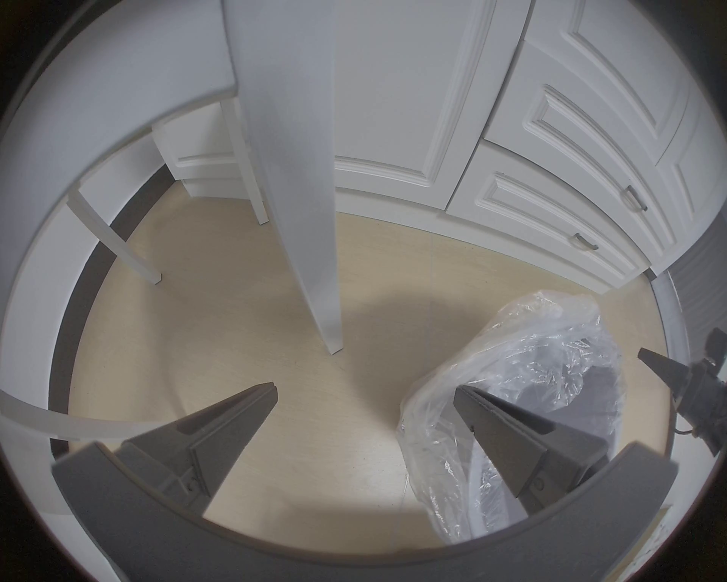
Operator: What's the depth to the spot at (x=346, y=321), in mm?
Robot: Approx. 366 millimeters
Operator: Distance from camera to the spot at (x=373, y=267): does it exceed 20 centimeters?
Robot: Yes
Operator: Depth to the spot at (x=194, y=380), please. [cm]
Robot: Approx. 28.1 centimeters
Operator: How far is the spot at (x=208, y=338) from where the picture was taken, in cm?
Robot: Approx. 32.0 centimeters
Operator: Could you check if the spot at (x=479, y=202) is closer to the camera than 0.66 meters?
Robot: Yes
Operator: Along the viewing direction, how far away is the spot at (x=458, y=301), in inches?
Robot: Approx. 16.0 inches
